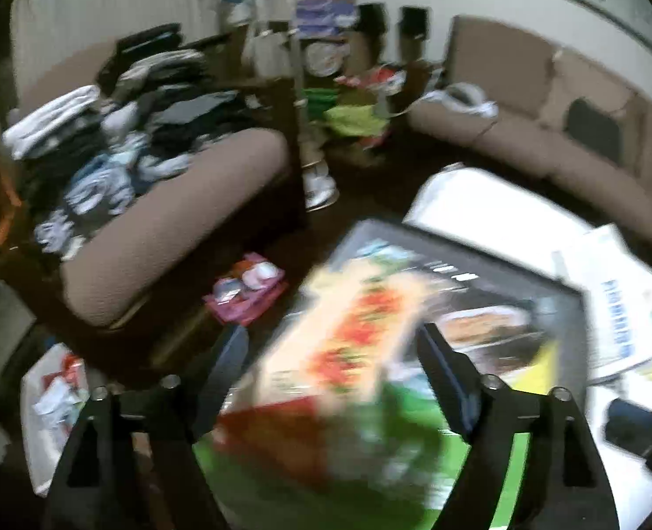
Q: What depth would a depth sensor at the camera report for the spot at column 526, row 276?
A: 22.8 cm
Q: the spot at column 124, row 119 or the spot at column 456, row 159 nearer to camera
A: the spot at column 124, row 119
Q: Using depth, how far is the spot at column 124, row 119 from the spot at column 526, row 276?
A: 89.8 cm
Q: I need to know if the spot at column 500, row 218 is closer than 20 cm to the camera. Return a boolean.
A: false
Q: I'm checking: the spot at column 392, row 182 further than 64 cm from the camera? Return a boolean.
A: true
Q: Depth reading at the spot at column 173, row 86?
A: 54.2 cm
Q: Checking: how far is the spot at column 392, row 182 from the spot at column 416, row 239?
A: 106.5 cm
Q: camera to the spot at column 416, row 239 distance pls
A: 28.1 cm
